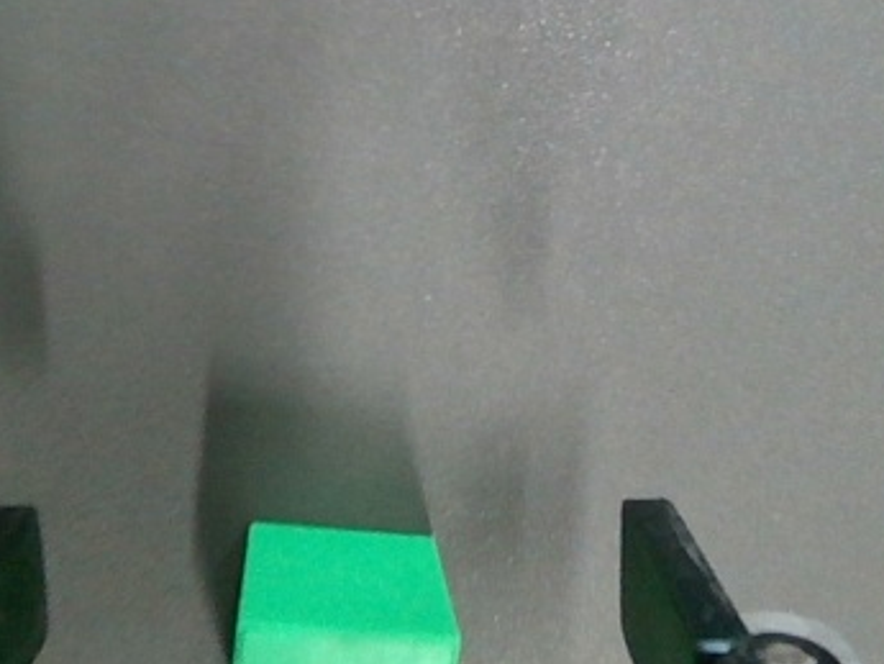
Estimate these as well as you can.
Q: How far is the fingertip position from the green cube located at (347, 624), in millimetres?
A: 12
